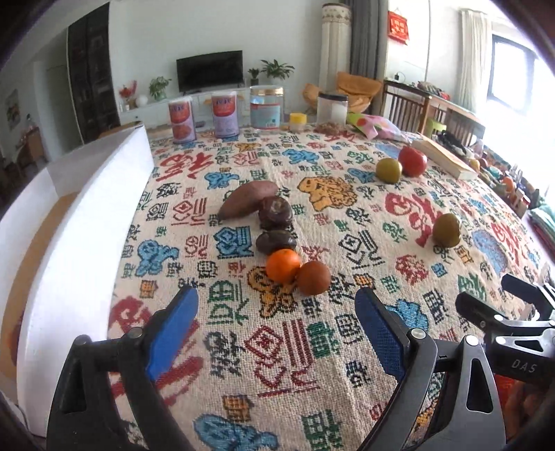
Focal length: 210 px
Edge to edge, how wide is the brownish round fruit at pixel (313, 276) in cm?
3.1cm.
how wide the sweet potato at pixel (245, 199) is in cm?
3.8cm.
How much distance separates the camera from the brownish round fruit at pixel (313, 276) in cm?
18.6cm.
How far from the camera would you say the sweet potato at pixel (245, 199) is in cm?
26.3cm.
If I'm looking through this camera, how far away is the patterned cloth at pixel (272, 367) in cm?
14.8cm.
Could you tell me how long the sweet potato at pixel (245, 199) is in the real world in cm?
7.8cm.
